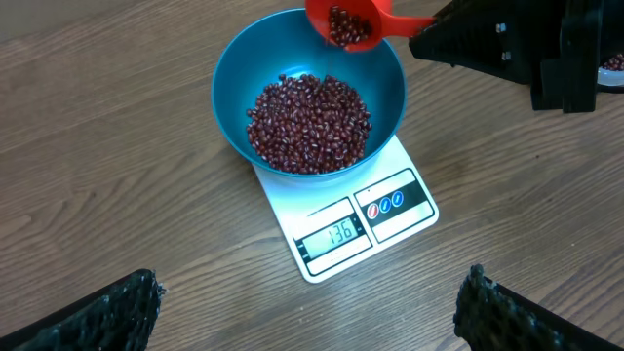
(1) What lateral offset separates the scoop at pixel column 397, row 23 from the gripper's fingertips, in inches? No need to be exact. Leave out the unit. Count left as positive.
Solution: -2
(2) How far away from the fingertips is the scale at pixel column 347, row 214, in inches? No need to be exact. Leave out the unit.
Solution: 9
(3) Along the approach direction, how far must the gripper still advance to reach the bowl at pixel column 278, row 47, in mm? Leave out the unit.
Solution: 277
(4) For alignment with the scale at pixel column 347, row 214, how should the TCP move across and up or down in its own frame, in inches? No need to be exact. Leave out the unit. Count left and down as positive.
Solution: (-1, 4)
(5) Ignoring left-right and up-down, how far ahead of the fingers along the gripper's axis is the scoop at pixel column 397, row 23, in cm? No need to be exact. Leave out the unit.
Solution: 17
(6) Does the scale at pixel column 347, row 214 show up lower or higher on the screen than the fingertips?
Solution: higher
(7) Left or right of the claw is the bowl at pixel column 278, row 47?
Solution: left
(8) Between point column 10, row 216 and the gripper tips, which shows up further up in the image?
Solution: point column 10, row 216
